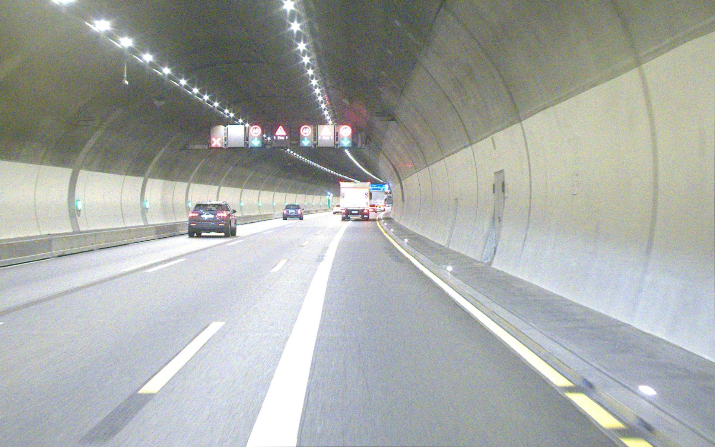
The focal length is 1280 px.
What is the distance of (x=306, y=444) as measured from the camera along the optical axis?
321 inches

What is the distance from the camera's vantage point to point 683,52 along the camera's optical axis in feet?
43.0

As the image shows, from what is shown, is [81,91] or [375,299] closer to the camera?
[375,299]

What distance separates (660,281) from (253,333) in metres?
4.70

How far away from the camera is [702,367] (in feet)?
36.0

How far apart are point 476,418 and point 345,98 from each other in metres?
66.6

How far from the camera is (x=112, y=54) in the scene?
159 feet

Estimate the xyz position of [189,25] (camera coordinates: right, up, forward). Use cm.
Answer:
(-624, 725, 4816)

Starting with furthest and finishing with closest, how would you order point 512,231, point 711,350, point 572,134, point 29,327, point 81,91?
point 81,91, point 512,231, point 572,134, point 29,327, point 711,350

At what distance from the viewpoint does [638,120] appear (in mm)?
15758

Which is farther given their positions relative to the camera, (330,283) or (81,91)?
(81,91)

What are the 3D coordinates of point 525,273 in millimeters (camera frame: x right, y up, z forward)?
(3243, -1027, 24302)

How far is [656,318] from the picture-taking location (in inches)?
554

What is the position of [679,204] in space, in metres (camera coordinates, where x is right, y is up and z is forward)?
(3.56, 0.16, 14.01)

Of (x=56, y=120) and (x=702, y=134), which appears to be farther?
(x=56, y=120)

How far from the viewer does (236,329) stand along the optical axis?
15258 mm

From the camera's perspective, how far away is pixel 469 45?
27108mm

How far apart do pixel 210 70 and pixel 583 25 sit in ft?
154

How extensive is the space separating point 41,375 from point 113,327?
411 cm

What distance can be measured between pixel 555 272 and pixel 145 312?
7.33m

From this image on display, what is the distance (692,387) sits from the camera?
9982 millimetres

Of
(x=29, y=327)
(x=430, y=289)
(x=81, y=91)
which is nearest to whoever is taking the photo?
(x=29, y=327)

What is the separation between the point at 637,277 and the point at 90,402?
25.9 feet
